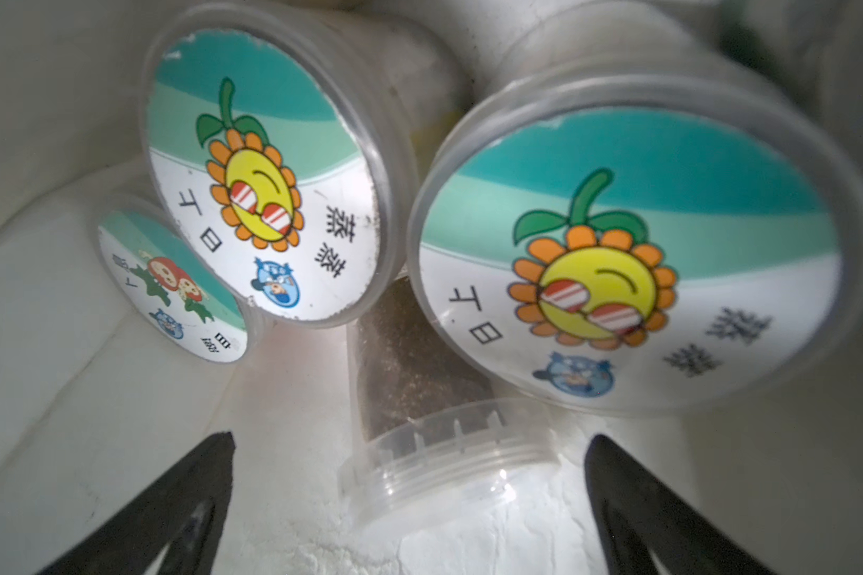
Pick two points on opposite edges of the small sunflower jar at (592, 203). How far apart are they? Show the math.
True size ≈ 7.9 cm
Opposite edges: (463, 118), (819, 355)
Size in the image = sqrt((819 - 463)^2 + (355 - 118)^2) = 428 px
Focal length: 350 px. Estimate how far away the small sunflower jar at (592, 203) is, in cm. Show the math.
Depth = focal length * true size / size in the image = 350 * 7.9 / 428 = 6.5 cm
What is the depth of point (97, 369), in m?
0.152
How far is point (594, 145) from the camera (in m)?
0.060
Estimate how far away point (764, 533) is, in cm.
11.4
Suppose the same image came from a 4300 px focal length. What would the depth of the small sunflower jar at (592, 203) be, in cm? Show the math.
Depth = focal length * true size / size in the image = 4300 * 7.9 / 428 = 79.4 cm
